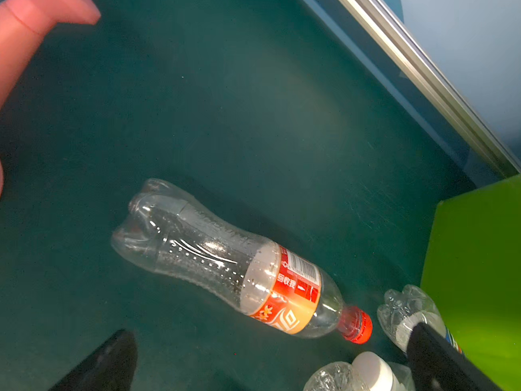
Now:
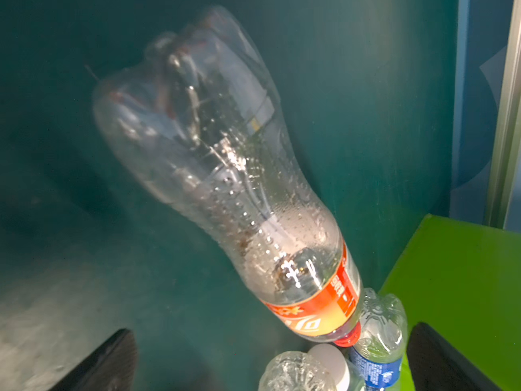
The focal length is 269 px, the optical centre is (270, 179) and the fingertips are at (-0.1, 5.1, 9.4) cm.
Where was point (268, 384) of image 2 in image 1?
out of view
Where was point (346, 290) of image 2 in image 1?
[299, 282]
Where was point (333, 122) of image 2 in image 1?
[276, 183]
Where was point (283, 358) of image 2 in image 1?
[321, 373]
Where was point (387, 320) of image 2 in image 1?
[408, 309]
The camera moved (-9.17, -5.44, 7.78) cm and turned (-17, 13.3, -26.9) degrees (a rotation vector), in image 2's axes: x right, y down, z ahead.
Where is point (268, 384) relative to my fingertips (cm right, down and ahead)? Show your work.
Same point in image 1: out of view, so can't triangulate
Depth ≈ 20.2 cm
Right of the camera ≈ -0.1 cm
Down from the camera ≈ 14.3 cm
From the fingertips = (right, down, depth) - fingertips = (-0.1, 14.3, 20.2) - (-0.1, 5.1, 9.4) = (0.0, 9.2, 10.8) cm
Between the fingers? no
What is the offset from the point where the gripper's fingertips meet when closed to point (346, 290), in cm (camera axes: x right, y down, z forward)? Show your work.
Same point in image 1: (299, 282)
Lens distortion: small
Corrected for the turn = (299, 282) rotated by (17, -13.3, 26.9) degrees = (209, 189)
Shift in x = 209 - 346 = -137 px
Pixels from centre = 209 - 270 = -61 px
Depth = (focal length · move right - pixels from centre · move ahead) / shift = (269 · (-9.17) - (-61) · 7.78) / (-137) = (-2466.73 - (-474.58)) / (-137) = -1992.15 / (-137) = 14.5 cm
Right of the camera ≈ 4.1 cm
Down from the camera ≈ 5.6 cm
From the fingertips = (right, down, depth) - fingertips = (4.1, 5.6, 14.5) - (-0.1, 5.1, 9.4) = (4.2, 0.5, 5.1) cm
Between the fingers? no
